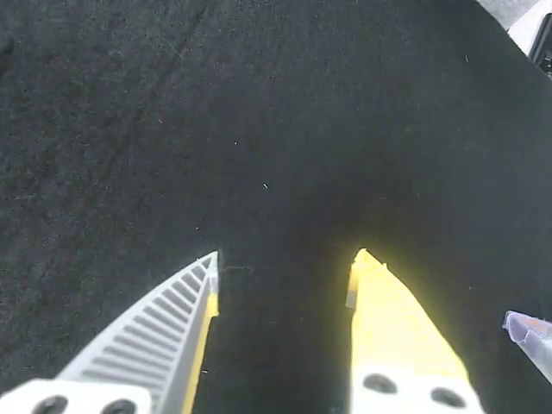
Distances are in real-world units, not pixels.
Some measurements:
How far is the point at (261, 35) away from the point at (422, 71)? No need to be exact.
14 cm.

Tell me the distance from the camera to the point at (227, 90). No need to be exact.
29 cm.

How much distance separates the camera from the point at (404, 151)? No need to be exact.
32 cm.

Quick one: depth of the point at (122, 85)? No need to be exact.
27 cm.

